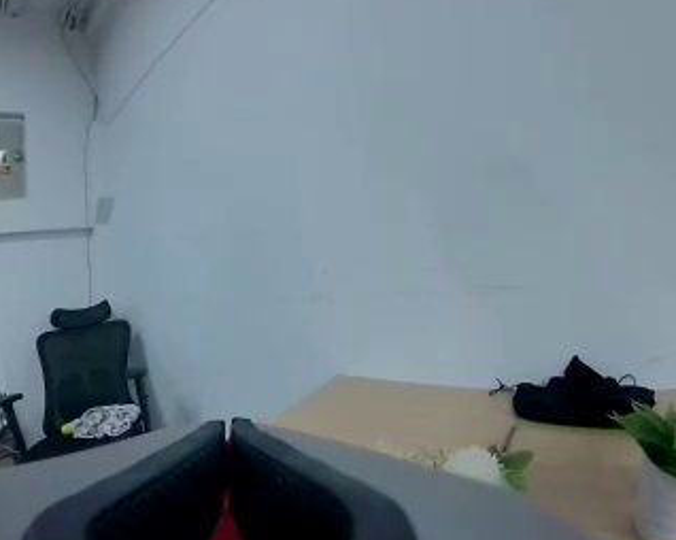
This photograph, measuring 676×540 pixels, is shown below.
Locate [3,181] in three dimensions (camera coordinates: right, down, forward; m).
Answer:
(-1.741, -0.497, 1.069)

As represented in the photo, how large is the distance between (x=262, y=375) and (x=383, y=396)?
0.475m

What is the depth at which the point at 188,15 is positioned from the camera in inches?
39.11

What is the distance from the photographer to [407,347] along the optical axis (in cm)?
78.3

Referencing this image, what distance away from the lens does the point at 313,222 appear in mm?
869

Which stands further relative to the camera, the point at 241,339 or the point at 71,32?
the point at 71,32

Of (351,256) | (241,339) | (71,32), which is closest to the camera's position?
(351,256)

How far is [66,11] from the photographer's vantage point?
1.248 metres

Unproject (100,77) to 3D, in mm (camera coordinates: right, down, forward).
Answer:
(-1386, -1243, 1440)

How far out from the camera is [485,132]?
25.08 inches

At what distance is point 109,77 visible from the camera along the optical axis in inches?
54.19

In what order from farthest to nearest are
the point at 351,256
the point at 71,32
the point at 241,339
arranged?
1. the point at 71,32
2. the point at 241,339
3. the point at 351,256

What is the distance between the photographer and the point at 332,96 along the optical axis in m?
0.785

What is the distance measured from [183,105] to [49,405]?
1501 mm

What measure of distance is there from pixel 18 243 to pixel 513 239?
2087 millimetres

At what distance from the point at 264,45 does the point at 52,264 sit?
1.594 metres

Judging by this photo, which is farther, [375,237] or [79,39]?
[79,39]

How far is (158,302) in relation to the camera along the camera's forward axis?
132.5 cm

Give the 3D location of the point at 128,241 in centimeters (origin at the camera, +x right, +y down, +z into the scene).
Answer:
(-105.9, -15.1, 140.3)

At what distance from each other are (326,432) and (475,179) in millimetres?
575

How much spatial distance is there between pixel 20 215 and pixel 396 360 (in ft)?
6.314

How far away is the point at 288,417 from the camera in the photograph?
25.58 inches

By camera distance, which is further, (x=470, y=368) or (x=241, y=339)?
(x=241, y=339)
